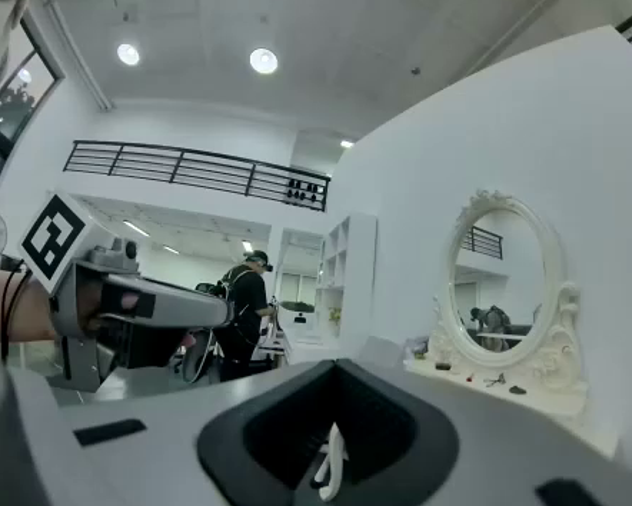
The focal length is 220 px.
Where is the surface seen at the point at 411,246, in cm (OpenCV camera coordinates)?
(59.9, -4.2, 128.4)

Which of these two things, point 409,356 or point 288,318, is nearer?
point 409,356

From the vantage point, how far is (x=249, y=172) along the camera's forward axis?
156.93 inches

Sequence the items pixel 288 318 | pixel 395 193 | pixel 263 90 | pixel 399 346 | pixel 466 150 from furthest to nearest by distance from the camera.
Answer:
1. pixel 263 90
2. pixel 288 318
3. pixel 395 193
4. pixel 399 346
5. pixel 466 150

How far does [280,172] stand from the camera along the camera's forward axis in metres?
4.112

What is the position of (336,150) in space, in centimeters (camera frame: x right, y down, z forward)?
(45.5, -235.8, 469.0)

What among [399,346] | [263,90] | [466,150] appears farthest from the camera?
[263,90]

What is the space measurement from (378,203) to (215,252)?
4794 mm

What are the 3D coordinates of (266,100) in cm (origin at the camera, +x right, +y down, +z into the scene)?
(-107.0, -317.9, 396.5)

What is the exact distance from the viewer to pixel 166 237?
5219 millimetres

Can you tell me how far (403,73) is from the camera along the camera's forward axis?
323.0 cm

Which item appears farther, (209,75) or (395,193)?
(209,75)

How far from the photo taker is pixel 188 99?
380.7 centimetres

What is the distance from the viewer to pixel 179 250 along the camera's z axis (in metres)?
5.582

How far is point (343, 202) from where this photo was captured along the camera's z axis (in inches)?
114.87

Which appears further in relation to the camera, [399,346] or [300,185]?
[300,185]

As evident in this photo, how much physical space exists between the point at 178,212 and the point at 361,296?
378.0cm

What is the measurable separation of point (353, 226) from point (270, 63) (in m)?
3.688

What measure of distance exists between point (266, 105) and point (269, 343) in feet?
14.874

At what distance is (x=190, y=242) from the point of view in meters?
5.289

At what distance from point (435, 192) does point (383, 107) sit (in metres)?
3.987

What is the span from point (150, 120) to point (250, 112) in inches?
91.89

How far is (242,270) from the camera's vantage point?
179.7 cm
